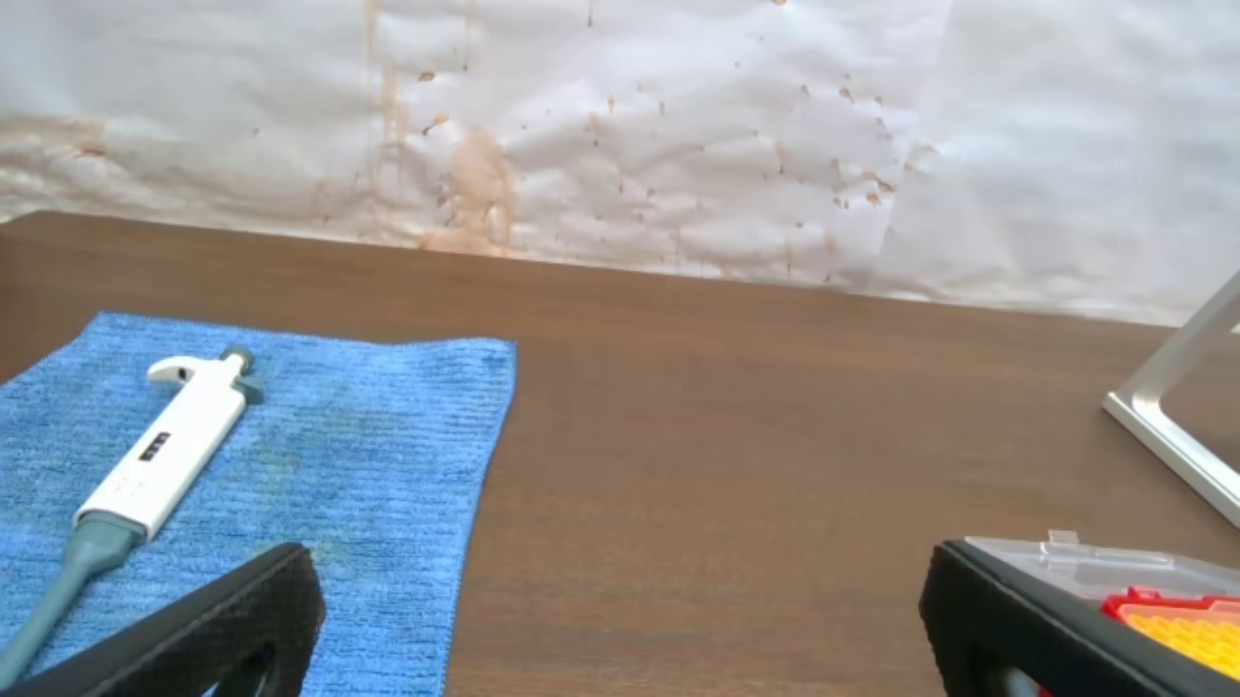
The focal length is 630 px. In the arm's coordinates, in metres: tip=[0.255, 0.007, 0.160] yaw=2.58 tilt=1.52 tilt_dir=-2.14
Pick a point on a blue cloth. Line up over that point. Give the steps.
Blue cloth: pixel (345, 467)
Going straight down, the gripper lands: below the image
Offset right in the image ≈ -0.137 m
Offset up in the image ≈ 0.190 m
Image right, in the arm's axes = (cos(yaw), sin(yaw)) = (cos(2.58), sin(2.58)) = (-0.846, 0.533)
Image up, in the arm's axes = (-sin(yaw), cos(yaw)) = (-0.533, -0.846)
Move = offset right × image right + offset up × image up = -0.137 × (-0.846, 0.533) + 0.190 × (-0.533, -0.846) = (0.015, -0.234) m
Target = tip + move = (0.255, 0.007) + (0.015, -0.234) = (0.270, -0.227) m
Length of the move = √(0.015² + (-0.234)²) = 0.234 m
Lined up to begin with (within 0.02 m)? 0.234 ≥ 0.02, so no
